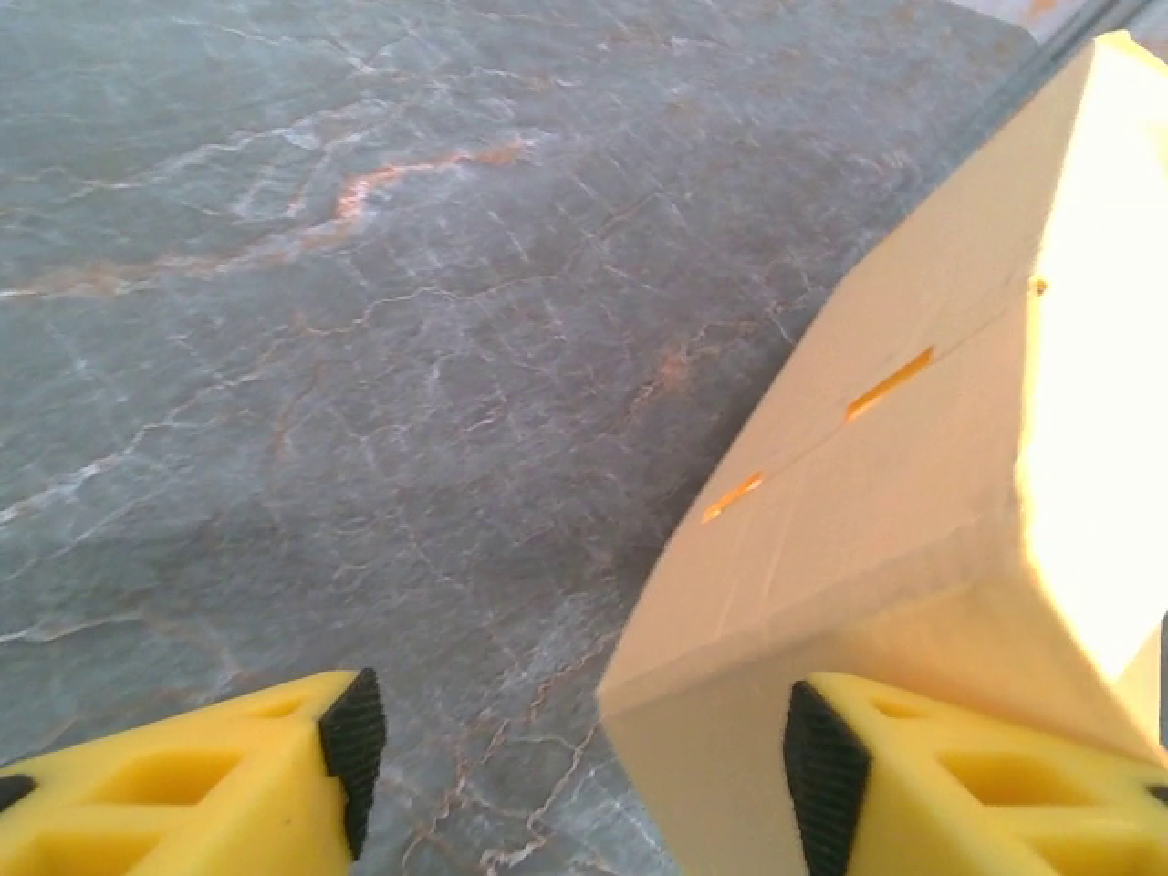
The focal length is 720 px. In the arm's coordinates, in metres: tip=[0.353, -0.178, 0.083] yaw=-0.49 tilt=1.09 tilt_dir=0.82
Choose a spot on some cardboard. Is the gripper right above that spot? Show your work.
Cardboard: at (931, 519)
Where the gripper would land: (435, 779)
Error right in the picture ≈ 0.029 m
Error up in the picture ≈ 0.016 m
Picture right, in the arm's axes = (cos(yaw), sin(yaw)) = (cos(-0.49), sin(-0.49)) = (0.882, -0.471)
Picture up, in the arm's axes = (-sin(yaw), cos(yaw)) = (0.471, 0.882)
Move = error right * picture right + error up * picture up = 0.029 * (0.882, -0.471) + 0.016 * (0.471, 0.882) = (0.033, 0.000) m
Target = tip + move = (0.353, -0.178) + (0.033, 0.000) = (0.386, -0.178) m
Distance to move = sqrt(0.033^2 + 0.000^2) = 0.033 m
Lined up (within 0.02 m)? 0.033 >= 0.02, so no
